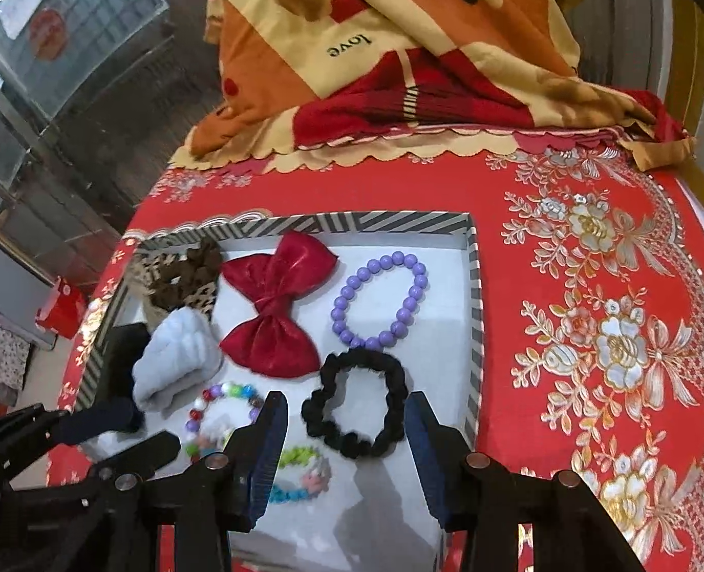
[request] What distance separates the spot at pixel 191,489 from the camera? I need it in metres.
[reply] 0.057 m
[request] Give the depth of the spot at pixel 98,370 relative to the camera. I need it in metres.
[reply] 0.232 m
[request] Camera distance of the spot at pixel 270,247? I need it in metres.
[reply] 0.263 m
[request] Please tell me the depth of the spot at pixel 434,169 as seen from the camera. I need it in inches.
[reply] 11.0 in
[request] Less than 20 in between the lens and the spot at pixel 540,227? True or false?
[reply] true
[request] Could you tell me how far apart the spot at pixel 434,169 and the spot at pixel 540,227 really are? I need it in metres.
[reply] 0.112 m
